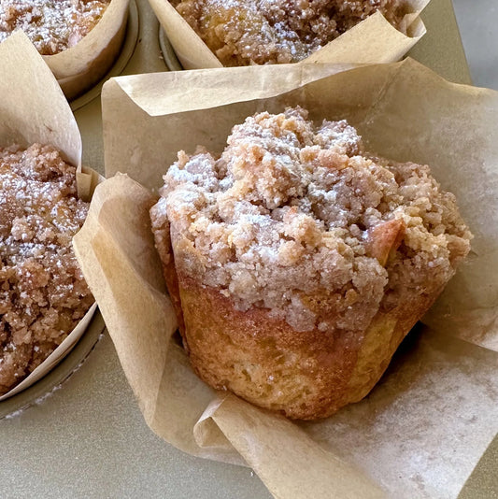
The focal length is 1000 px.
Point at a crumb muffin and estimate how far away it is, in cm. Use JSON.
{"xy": [302, 259], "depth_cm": 23.8}
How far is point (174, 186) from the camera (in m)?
0.263
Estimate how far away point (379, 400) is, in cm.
26.9
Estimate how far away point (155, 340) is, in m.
0.261
